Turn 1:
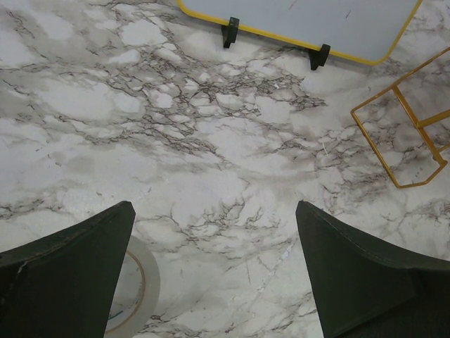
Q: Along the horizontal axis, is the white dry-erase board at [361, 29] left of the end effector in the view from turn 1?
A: Nope.
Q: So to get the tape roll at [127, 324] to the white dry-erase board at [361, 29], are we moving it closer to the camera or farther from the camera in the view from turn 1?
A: farther
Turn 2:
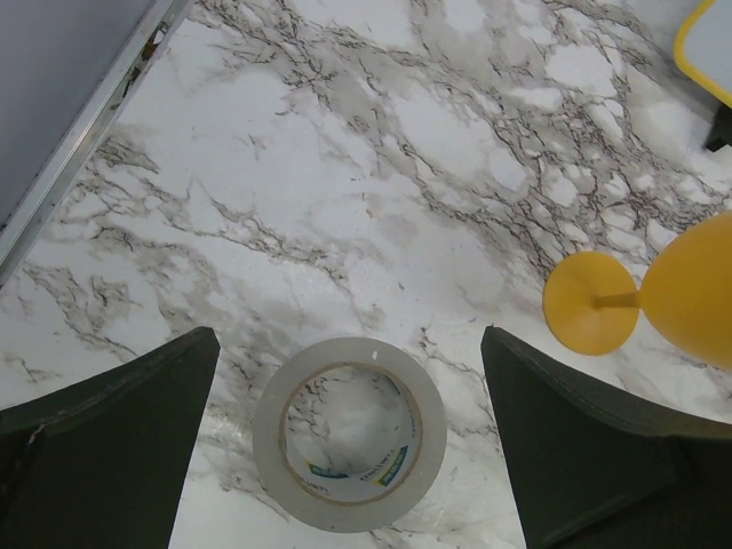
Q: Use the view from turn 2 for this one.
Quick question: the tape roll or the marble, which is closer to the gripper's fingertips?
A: tape roll
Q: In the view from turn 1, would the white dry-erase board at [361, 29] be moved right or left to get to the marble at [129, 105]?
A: left
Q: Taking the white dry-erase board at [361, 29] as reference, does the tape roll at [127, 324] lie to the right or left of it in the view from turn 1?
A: left
